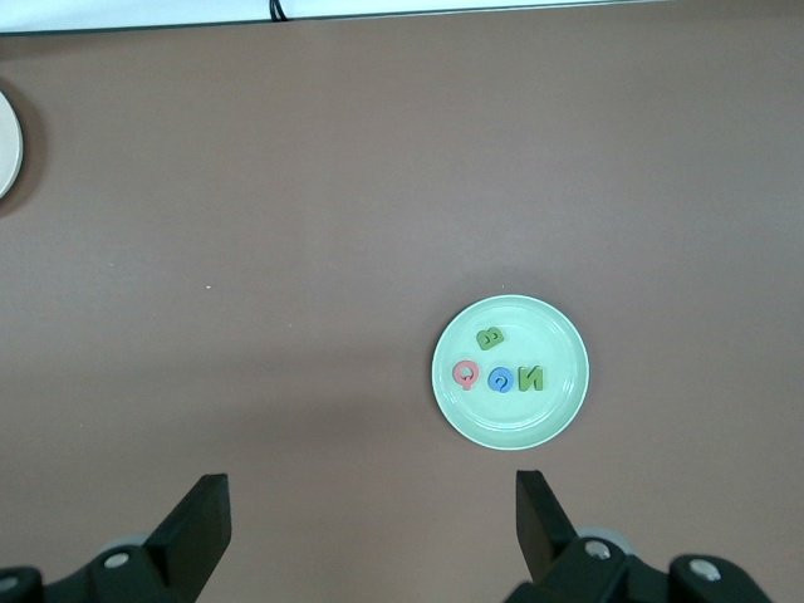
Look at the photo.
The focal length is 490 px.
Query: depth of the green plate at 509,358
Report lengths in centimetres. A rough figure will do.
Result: Roughly 63 cm.
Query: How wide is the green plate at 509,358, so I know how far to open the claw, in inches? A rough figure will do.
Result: Maybe 8 in.
